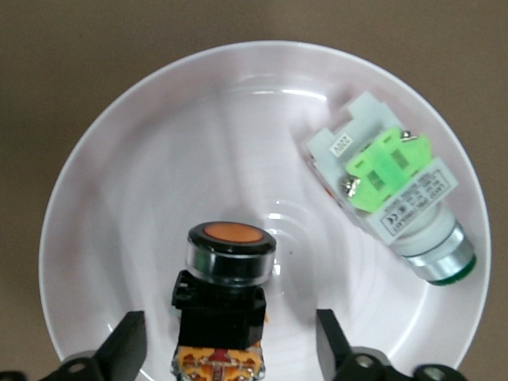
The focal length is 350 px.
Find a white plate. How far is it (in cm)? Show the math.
Pixel: (198, 145)
Opposite edges: (44, 224), (487, 224)
Size in the image = 487 - 44 = 443 px
Real size ≈ 17.8 cm
Depth = focal length * real size / size in the image = 350 * 17.8 / 443 = 14.1 cm
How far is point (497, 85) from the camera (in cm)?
15.5
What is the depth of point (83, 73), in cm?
13.9
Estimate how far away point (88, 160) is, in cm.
13.3
